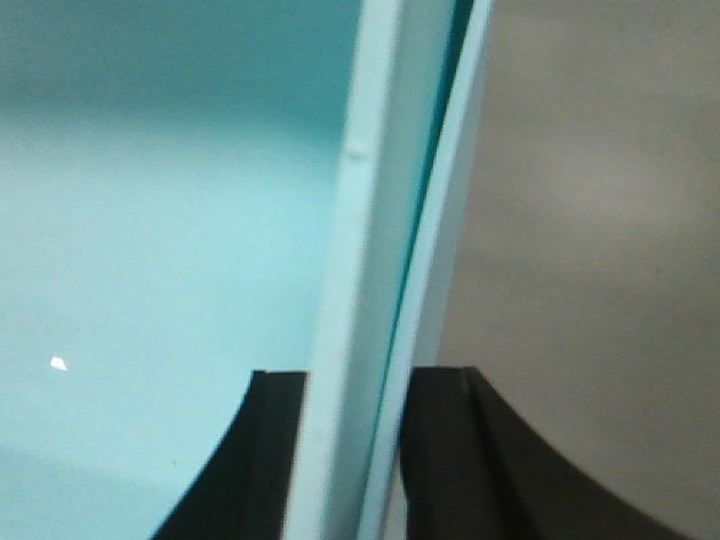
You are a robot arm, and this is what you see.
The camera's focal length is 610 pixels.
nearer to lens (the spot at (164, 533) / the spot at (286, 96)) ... The spot at (164, 533)
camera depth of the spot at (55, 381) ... 20 cm
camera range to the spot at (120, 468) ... 20 cm
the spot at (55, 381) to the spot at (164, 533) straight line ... 15 cm
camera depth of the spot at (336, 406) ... 8 cm
